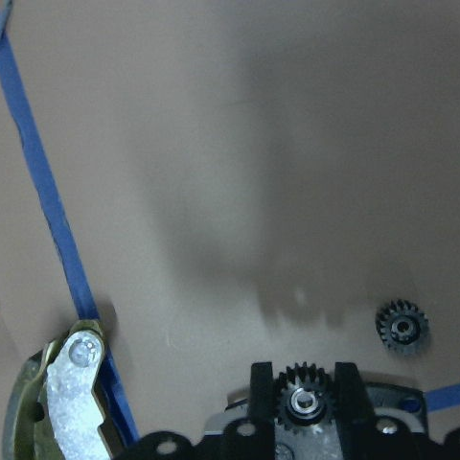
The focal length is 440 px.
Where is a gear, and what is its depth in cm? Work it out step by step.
Location: (402, 323)
Endpoints: (384, 306), (421, 348)
Apparent size = √((421 − 384)² + (348 − 306)²) = 56 px
Physical size ≈ 2.5 cm
Distance from the camera = focal length × physical size / apparent size = 440 × 2.5 / 56 = 19.6 cm
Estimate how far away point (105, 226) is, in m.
0.206
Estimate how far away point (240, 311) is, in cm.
20.7
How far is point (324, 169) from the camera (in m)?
0.198
